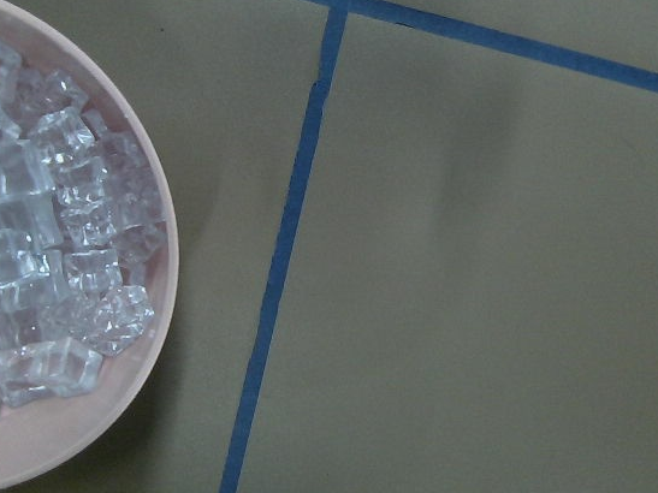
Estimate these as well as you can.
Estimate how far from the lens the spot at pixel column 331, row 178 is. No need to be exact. 31 cm.
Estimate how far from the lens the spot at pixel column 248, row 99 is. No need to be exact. 30 cm.
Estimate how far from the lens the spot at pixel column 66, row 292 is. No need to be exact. 26 cm.
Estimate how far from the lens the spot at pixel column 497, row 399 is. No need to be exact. 34 cm.
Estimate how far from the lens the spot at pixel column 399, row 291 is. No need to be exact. 32 cm.
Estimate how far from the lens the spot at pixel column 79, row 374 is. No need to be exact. 26 cm.
